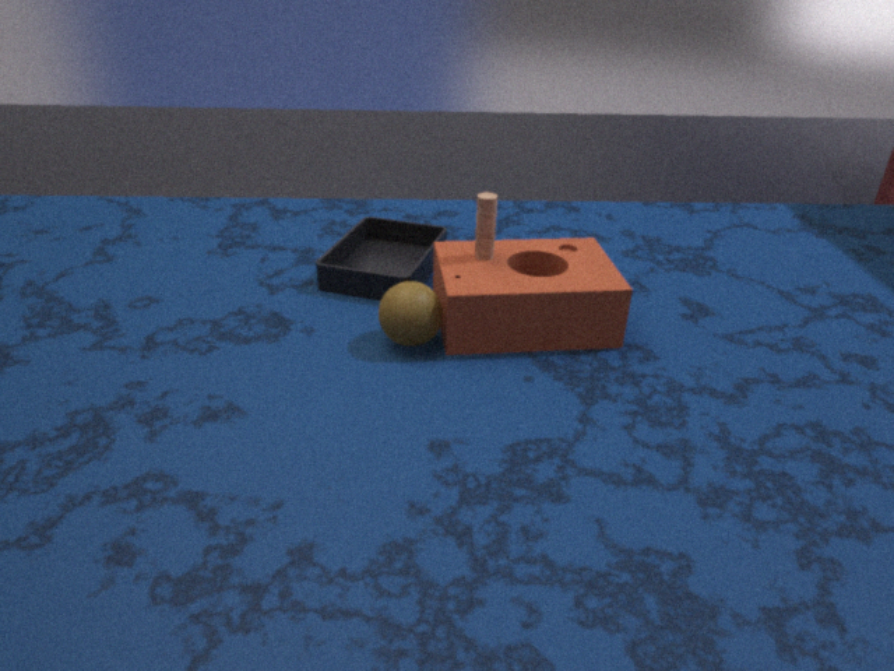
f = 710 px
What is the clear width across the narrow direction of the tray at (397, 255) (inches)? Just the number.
2.8
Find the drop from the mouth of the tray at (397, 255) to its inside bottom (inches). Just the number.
0.8
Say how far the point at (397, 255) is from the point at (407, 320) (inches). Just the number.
6.2
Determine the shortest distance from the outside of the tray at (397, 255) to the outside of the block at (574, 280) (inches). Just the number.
0.5
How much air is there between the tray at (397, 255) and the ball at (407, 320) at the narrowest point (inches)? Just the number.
1.2
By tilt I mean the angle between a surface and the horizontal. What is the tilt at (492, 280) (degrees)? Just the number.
0
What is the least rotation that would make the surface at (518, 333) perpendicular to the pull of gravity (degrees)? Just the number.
90
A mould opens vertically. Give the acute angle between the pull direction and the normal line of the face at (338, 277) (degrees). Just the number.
90
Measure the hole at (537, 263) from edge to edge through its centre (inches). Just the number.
1.7
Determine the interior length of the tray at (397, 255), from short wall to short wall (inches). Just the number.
3.9
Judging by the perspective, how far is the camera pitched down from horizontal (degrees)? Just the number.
31
